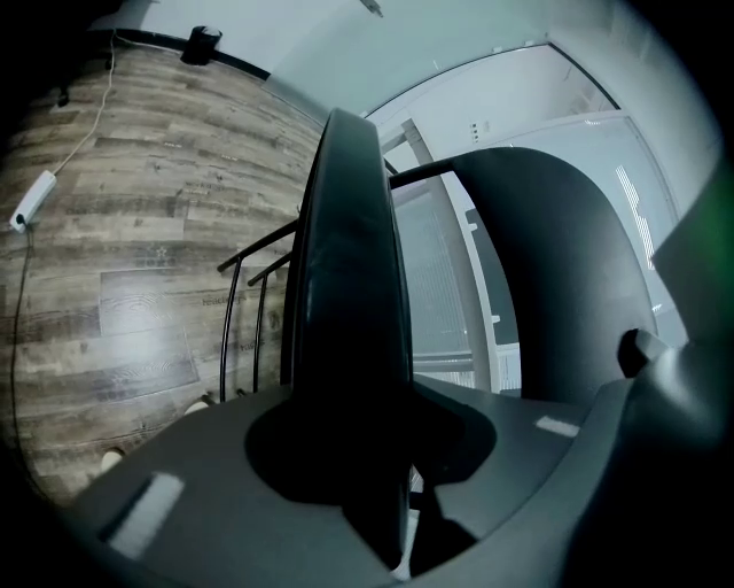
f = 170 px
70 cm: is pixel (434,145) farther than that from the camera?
no
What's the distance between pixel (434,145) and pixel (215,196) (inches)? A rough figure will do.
~34 in
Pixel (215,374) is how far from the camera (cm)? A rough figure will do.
~46 cm
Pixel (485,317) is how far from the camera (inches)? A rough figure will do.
~16 in
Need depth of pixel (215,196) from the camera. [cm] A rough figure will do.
~55 cm
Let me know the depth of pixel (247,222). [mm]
~662 mm
